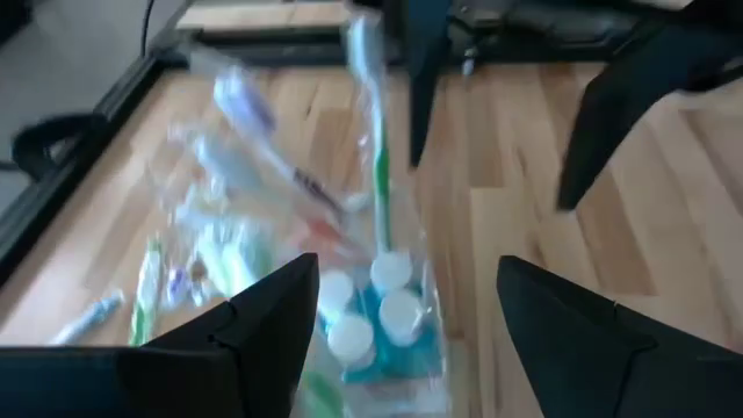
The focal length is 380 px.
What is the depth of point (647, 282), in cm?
28.3
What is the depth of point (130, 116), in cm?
46.6
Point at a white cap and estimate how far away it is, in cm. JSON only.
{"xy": [401, 308], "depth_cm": 18.9}
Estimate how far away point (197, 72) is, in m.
0.515
